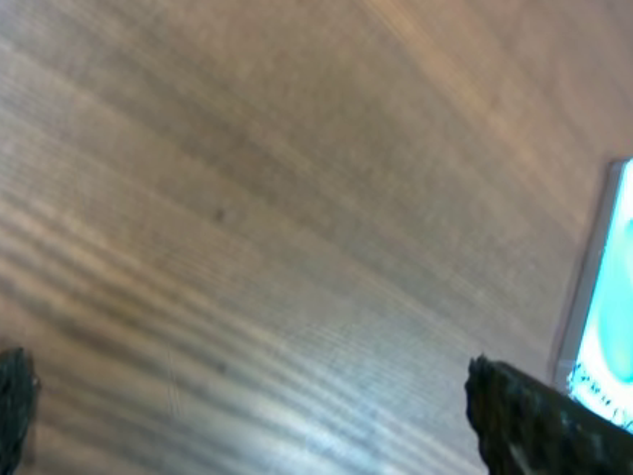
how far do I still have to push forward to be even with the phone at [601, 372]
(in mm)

93 mm

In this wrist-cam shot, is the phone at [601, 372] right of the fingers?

yes

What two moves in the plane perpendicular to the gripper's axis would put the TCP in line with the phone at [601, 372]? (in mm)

right 161 mm and down 90 mm

